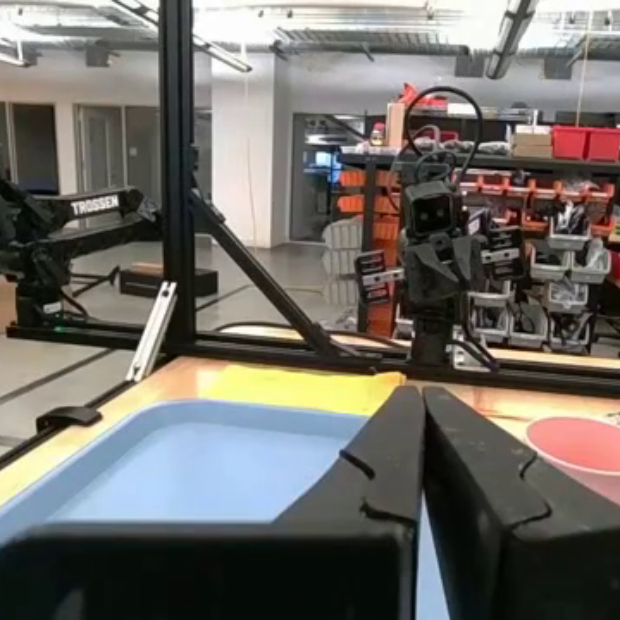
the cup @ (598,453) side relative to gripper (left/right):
Right
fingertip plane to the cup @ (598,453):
8.7 inches
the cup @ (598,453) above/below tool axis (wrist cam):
6.5 inches down
